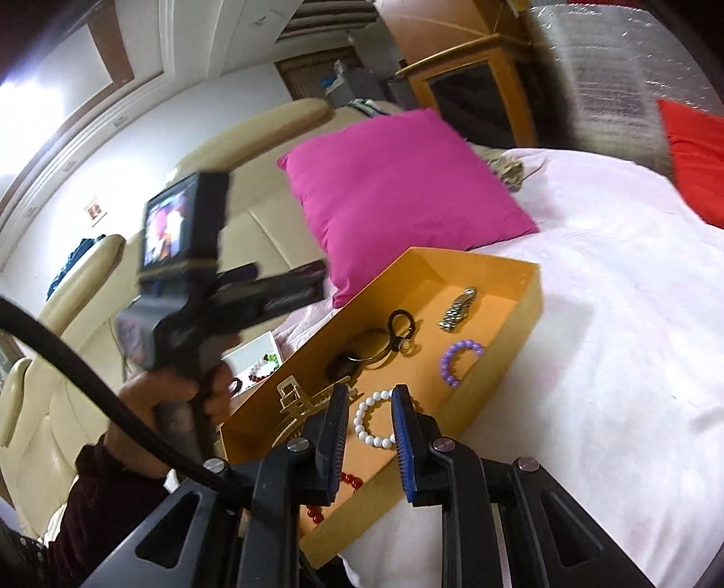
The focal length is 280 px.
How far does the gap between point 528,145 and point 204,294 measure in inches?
36.14

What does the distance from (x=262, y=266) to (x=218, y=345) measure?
0.39m

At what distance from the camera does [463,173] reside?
0.41m

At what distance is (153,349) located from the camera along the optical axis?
0.10 m

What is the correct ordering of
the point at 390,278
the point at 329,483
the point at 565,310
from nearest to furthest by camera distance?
the point at 329,483 → the point at 565,310 → the point at 390,278

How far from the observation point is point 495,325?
0.28m

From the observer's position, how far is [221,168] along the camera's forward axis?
0.55m

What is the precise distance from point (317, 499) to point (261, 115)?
822 mm

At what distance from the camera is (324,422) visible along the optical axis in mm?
96

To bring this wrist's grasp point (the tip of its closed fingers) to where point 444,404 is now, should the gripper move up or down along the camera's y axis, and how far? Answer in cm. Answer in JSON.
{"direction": "down", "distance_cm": 2.5}

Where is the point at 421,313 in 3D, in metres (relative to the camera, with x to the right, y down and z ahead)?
(0.071, -0.006, 0.356)

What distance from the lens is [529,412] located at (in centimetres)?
19.8

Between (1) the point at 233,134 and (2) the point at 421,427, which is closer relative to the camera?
(2) the point at 421,427

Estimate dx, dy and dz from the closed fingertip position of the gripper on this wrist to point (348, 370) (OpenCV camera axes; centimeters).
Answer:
(-2.3, 2.7, 20.8)

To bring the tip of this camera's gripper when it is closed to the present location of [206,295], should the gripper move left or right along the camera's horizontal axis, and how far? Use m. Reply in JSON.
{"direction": "left", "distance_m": 0.090}

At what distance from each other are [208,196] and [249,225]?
0.44 m

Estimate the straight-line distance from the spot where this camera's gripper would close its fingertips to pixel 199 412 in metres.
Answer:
0.12

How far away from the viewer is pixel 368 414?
10.83 inches

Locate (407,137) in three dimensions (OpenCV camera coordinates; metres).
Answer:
(0.076, -0.330, 0.427)

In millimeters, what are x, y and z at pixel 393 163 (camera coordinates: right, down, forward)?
(46, -257, 412)

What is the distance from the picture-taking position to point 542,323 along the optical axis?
0.844 ft

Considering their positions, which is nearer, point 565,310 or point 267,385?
point 565,310

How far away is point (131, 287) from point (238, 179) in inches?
17.55

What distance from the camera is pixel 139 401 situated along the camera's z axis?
10.7 cm

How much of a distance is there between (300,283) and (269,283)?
20mm

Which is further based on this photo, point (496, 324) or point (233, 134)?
point (233, 134)

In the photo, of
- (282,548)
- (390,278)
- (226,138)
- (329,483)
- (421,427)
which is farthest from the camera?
(226,138)
